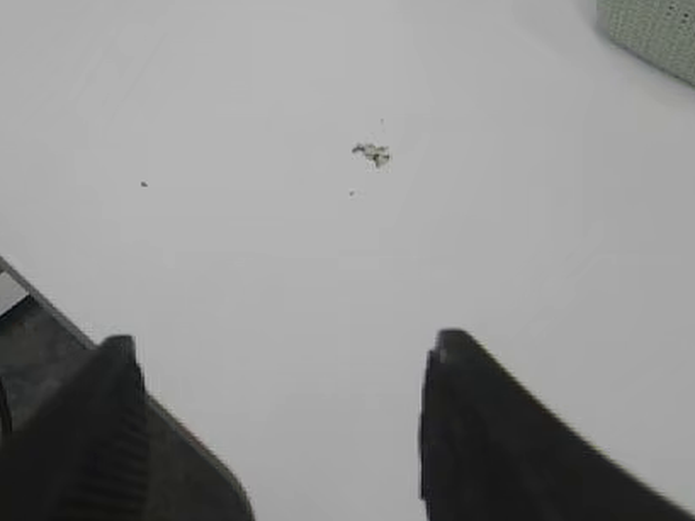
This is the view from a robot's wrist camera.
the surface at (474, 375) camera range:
10.3 centimetres.
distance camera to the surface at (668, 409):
42.7 centimetres.
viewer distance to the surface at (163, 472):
114.1 centimetres.
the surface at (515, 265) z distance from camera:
47.2 centimetres.
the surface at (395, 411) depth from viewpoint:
41.4 centimetres.
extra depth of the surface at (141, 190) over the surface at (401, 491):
9.3 centimetres.
